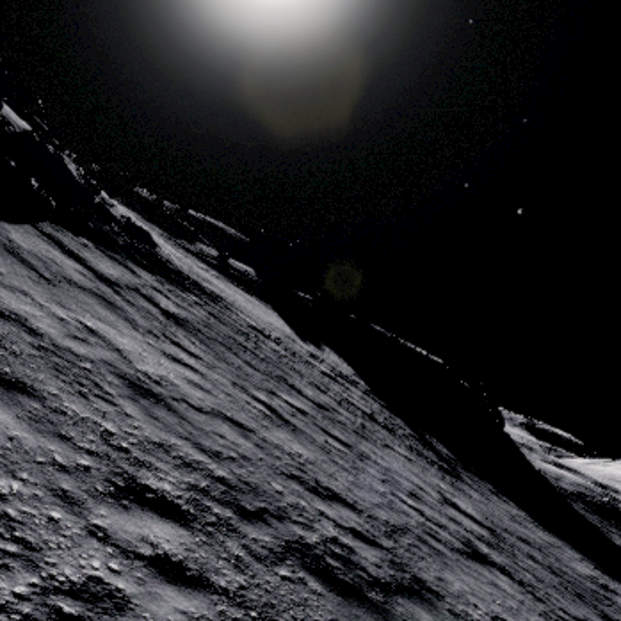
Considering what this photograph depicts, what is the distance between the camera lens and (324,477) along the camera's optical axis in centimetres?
990

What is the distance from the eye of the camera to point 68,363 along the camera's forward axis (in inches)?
311

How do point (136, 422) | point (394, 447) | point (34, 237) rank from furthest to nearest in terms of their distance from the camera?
point (394, 447) > point (34, 237) > point (136, 422)

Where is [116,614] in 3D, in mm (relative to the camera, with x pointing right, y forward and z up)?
(-1373, 3991, -2188)

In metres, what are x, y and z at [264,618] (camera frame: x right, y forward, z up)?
(-0.41, 4.93, -2.80)

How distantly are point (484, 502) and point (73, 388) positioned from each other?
14.7 m

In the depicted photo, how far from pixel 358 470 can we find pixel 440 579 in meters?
3.53

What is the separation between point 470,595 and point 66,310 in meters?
8.26

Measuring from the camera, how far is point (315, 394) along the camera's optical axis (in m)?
17.2

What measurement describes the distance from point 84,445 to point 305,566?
276cm

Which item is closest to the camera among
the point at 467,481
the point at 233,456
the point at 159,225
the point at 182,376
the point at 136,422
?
the point at 136,422

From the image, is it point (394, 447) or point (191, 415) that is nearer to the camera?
point (191, 415)

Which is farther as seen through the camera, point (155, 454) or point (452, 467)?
point (452, 467)

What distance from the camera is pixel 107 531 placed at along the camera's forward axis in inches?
192

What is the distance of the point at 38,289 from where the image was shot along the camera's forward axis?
10.2 meters

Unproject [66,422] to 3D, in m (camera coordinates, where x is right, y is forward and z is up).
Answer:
(-2.60, 6.31, -1.25)

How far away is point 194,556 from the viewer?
5.26m

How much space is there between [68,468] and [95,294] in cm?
702

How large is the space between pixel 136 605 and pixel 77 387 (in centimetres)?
376

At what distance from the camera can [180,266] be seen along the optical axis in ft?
83.6

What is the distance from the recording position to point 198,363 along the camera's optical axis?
39.8 ft

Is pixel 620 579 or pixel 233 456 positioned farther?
pixel 620 579

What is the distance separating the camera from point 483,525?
1429 centimetres
